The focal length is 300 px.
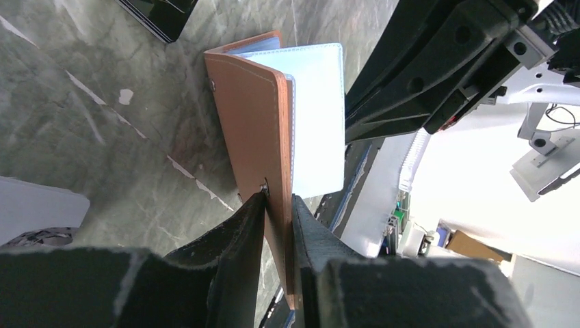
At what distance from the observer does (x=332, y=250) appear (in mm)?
79

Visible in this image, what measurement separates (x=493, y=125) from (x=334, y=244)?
4.657 feet

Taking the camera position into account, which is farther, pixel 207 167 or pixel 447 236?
pixel 447 236

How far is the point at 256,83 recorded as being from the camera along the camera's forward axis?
4.38 inches

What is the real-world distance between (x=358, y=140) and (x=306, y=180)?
0.205ft

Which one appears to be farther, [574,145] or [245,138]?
[574,145]

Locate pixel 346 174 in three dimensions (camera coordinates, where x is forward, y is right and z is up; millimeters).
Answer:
(410, 79, -12)

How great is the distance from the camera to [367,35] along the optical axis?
13.61 inches

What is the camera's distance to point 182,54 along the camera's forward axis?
0.483 ft

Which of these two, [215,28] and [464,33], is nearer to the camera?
[464,33]

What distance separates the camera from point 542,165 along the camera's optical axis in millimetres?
746

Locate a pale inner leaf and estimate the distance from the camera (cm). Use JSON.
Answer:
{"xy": [317, 116], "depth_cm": 16.1}

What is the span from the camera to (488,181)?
157.9cm

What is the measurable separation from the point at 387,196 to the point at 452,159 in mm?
1034

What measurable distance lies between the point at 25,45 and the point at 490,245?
2864 mm

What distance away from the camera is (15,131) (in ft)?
0.330

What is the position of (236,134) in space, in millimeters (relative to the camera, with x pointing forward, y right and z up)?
(155, -28, 16)

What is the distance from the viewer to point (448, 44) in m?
0.142
